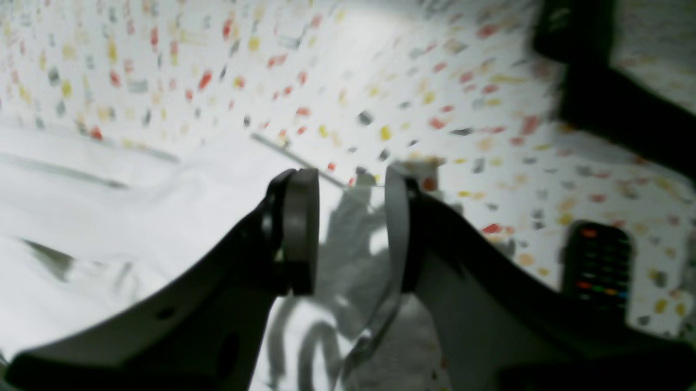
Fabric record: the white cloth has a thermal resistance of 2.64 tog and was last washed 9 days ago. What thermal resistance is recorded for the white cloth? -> 2.64 tog
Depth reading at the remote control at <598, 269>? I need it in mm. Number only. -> 248
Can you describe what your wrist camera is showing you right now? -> A crumpled white cloth lies on a pale surface speckled with red, yellow and orange marks. Two dark gripper fingers reach in from the bottom edge over the cloth. On the right there is a black handheld object with rows of buttons, and another dark object extends in from the top right.
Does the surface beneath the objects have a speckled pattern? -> Yes, it is covered in small coloured specks.
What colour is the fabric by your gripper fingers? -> The fabric is white.
